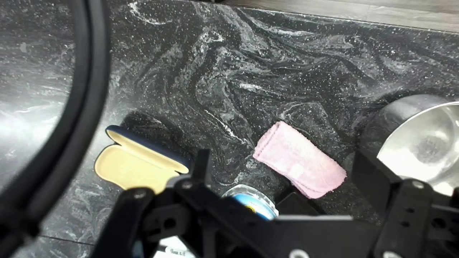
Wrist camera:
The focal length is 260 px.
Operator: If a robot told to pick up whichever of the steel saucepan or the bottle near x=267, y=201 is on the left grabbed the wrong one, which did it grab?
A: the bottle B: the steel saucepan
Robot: B
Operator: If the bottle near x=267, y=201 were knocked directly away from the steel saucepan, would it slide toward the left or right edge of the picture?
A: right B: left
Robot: B
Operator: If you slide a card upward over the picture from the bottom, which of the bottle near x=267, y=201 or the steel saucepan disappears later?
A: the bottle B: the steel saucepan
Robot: B
